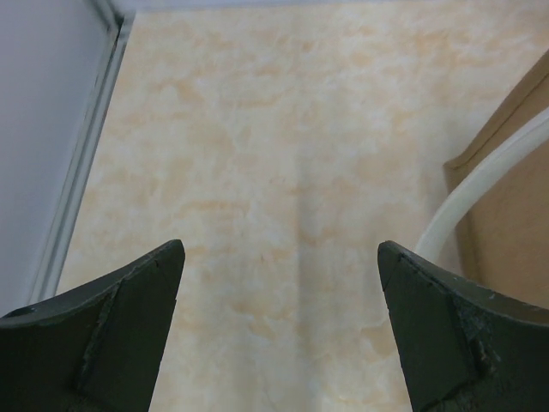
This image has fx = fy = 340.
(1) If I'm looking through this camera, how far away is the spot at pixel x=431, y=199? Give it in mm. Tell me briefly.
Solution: Estimated at 352 millimeters.
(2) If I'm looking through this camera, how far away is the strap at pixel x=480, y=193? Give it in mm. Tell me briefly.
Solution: Estimated at 168 millimeters.
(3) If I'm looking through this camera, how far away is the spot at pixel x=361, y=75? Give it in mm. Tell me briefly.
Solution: Estimated at 428 millimeters.
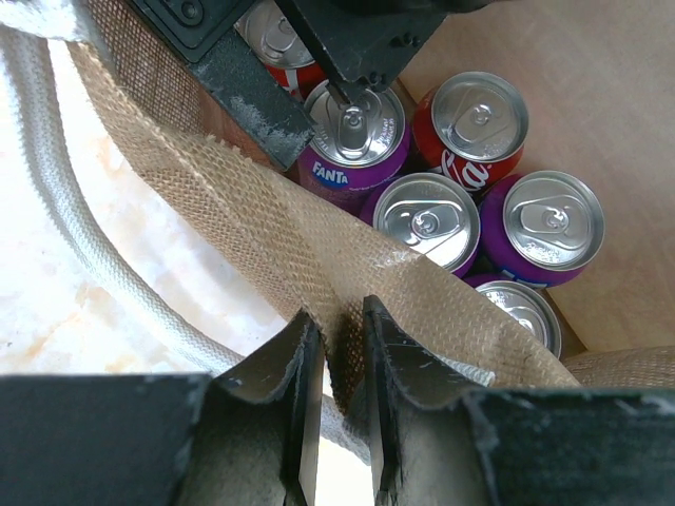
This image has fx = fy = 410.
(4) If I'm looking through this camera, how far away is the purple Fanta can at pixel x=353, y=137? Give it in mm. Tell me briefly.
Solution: Estimated at 214 millimeters.
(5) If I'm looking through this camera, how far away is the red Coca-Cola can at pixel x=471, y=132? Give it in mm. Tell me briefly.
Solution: Estimated at 217 millimeters.
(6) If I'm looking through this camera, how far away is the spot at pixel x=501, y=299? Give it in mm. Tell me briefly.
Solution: Estimated at 203 millimeters.
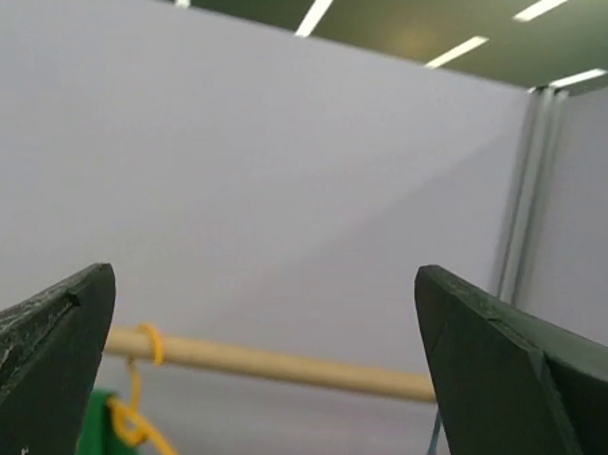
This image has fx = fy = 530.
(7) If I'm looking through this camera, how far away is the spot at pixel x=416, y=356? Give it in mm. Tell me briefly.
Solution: Estimated at 710 millimeters.
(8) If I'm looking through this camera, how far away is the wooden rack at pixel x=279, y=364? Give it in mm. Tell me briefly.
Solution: Estimated at 516 millimeters.
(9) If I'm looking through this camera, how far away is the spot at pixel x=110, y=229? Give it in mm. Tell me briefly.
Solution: Estimated at 631 millimeters.
